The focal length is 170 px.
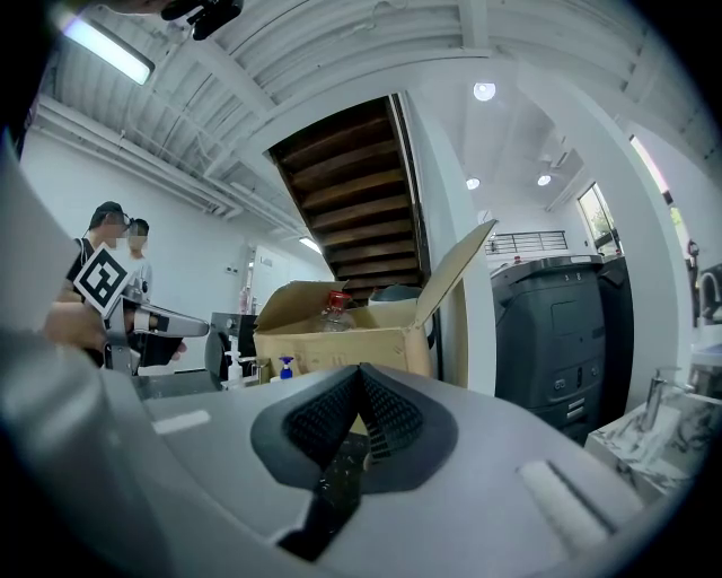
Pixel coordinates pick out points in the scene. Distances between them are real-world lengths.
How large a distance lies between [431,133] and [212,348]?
6.086 ft

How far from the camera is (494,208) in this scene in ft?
14.74

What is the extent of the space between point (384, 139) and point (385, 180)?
381 mm

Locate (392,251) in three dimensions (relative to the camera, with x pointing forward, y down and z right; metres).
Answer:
(2.059, -0.404, 0.364)

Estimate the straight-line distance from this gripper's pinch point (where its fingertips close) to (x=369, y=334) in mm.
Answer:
237

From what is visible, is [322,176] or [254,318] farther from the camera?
[322,176]

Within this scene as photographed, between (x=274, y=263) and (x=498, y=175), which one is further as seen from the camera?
(x=498, y=175)

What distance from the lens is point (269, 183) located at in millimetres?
1701

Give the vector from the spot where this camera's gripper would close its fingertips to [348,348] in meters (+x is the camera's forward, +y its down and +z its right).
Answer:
(0.247, 0.086, -0.024)

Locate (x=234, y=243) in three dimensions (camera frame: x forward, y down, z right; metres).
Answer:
(2.307, -0.649, -2.043)

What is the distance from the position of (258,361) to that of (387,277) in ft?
6.99

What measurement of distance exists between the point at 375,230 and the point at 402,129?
3.720ft

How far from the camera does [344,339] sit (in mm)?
357

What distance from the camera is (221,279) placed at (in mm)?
2116

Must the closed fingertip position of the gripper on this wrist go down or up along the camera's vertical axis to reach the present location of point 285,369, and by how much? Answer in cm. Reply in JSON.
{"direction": "down", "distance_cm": 15.7}

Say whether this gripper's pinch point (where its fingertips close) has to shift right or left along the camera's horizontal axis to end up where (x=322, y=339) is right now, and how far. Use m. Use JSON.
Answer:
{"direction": "left", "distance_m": 0.086}

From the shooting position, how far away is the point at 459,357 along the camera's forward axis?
600mm

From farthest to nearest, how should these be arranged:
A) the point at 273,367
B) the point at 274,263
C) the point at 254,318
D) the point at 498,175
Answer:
the point at 498,175
the point at 274,263
the point at 254,318
the point at 273,367

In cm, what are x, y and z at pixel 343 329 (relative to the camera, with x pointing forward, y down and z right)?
(73.3, 19.8, -8.3)

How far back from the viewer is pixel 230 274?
2.25 meters

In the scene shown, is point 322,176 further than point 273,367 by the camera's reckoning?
Yes

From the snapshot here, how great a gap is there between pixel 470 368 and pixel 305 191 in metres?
2.10

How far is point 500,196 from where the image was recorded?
4.33 meters

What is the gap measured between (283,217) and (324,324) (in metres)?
2.32

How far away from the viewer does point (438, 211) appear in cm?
88.1

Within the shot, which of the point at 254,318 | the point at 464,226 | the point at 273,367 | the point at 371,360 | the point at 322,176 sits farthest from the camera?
the point at 322,176

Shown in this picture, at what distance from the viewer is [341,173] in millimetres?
1525
